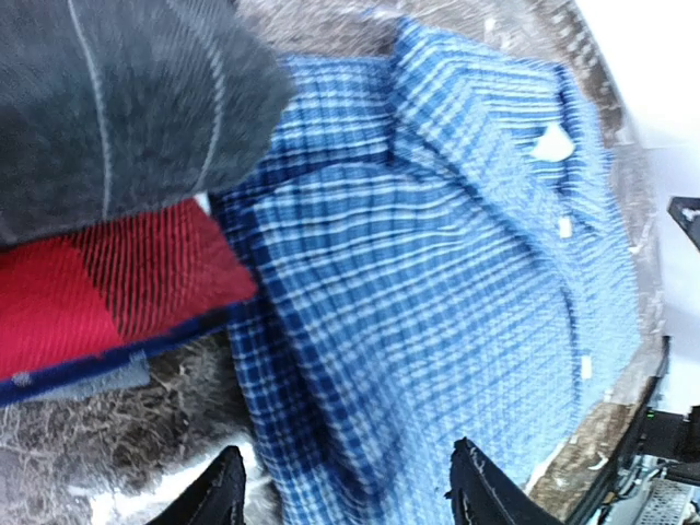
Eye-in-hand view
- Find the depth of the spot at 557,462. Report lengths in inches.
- Roughly 9 in
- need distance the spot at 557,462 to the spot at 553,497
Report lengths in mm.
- Roughly 40 mm
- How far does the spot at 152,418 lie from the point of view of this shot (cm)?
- Roughly 10 cm
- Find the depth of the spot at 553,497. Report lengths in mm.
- Roughly 238 mm
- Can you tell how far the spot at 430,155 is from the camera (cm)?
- Roughly 11 cm
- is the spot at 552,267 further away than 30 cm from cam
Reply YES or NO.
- NO
